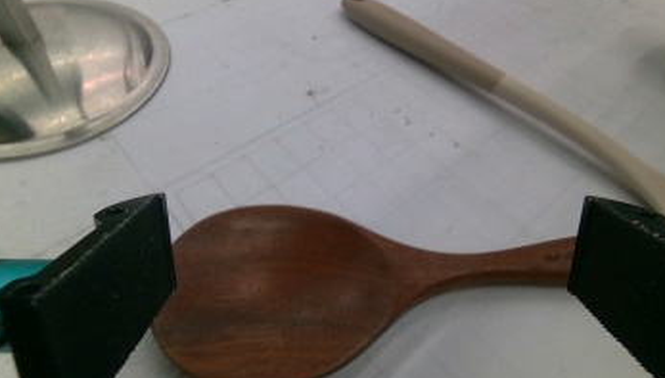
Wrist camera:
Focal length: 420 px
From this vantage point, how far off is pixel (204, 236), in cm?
16.8 cm.

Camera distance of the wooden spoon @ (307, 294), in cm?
16.1 cm.

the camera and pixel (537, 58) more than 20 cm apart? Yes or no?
Yes.

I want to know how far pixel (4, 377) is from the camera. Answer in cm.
14.0 cm.

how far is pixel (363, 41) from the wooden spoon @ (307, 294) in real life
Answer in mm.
192 mm.

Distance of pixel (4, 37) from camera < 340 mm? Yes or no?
Yes.

